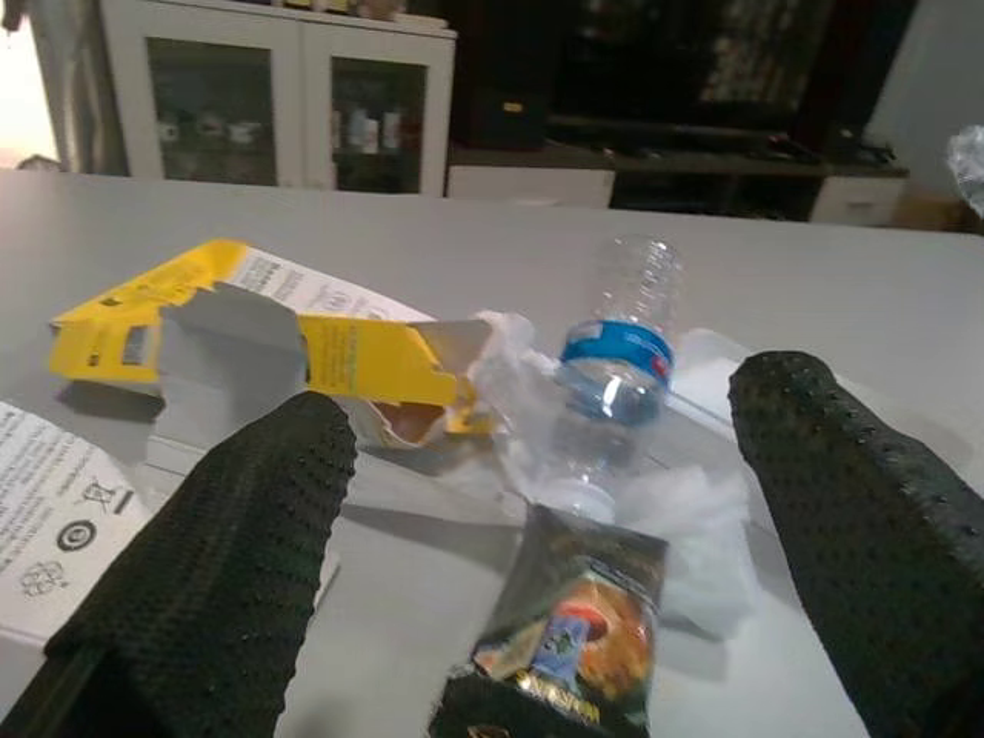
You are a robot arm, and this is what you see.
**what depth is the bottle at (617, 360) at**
28.0 centimetres

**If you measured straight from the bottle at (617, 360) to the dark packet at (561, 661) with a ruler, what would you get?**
14.2 centimetres

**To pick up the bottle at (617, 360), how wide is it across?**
4.8 centimetres

